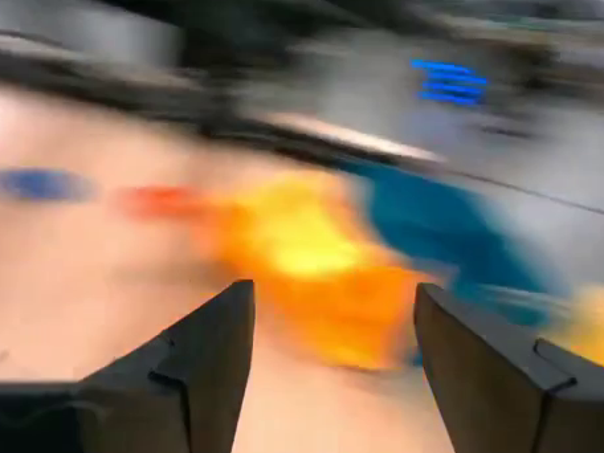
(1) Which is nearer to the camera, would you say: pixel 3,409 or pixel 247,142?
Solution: Pixel 3,409.
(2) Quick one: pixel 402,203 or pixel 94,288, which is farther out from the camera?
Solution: Pixel 402,203.
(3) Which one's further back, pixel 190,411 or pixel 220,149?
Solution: Pixel 220,149.
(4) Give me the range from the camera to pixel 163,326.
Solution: About 0.331 meters.
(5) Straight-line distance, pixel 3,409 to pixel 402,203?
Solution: About 0.566 meters.
